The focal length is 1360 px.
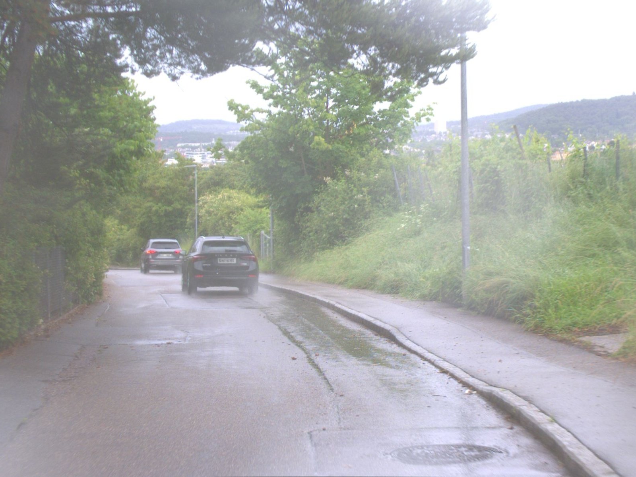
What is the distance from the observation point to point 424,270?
27.3 metres

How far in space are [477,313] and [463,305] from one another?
2.30 metres

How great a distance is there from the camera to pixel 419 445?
30.3 feet

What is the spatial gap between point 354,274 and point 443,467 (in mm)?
25993

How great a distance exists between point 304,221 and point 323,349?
28.3 m

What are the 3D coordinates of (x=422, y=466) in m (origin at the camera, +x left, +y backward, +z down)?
(-0.65, -8.44, 1.40)

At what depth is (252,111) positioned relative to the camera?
141ft

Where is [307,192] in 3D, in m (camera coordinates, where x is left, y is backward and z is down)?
(0.34, -44.40, -1.47)

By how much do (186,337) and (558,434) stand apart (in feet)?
37.0

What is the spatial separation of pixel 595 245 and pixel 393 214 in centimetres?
2180

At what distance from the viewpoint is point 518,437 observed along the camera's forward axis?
9.38m

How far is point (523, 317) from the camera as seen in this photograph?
18795mm

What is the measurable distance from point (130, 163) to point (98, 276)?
2208 millimetres

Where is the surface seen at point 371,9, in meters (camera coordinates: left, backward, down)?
(-0.66, -16.94, -2.83)

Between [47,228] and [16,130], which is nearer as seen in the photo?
[16,130]

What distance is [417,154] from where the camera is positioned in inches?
1688

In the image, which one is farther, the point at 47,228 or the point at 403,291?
the point at 403,291

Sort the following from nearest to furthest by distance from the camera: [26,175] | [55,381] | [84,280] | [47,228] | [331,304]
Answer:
[55,381] → [26,175] → [47,228] → [84,280] → [331,304]

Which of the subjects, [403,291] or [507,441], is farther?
[403,291]

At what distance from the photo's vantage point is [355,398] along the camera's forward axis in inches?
479

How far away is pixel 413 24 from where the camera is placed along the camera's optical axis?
17.9 metres

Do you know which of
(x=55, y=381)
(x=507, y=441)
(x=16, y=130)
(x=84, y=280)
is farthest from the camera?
(x=84, y=280)

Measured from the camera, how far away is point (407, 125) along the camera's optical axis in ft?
151
